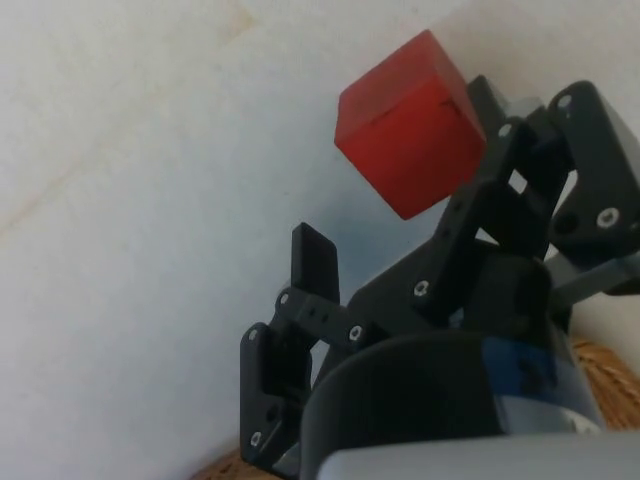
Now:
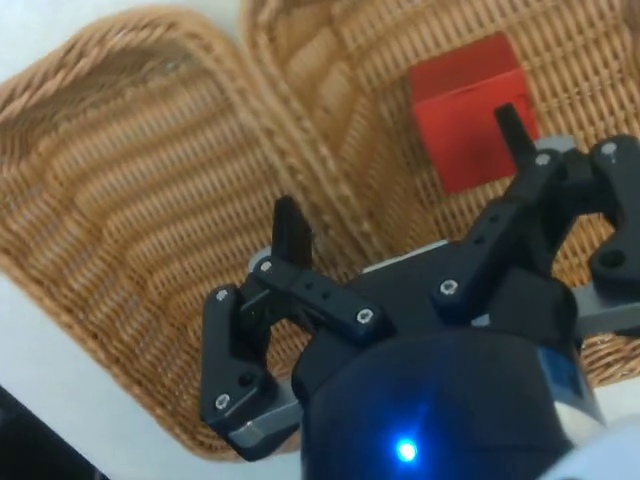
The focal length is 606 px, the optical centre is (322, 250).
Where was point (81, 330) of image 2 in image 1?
out of view
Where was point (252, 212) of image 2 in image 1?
out of view
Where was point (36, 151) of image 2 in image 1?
out of view
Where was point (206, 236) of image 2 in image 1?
out of view
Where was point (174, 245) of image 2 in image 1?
out of view
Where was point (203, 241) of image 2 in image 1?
out of view
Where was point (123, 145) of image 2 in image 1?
out of view
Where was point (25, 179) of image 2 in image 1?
out of view
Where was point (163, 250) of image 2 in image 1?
out of view
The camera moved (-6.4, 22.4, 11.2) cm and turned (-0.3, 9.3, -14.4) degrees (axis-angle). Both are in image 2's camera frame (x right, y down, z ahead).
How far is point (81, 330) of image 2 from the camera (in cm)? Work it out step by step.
Match in image 1: out of view, so can't triangulate
Depth ≈ 38.8 cm
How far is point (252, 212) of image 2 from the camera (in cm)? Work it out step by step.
Match in image 1: out of view, so can't triangulate
Depth ≈ 38.3 cm
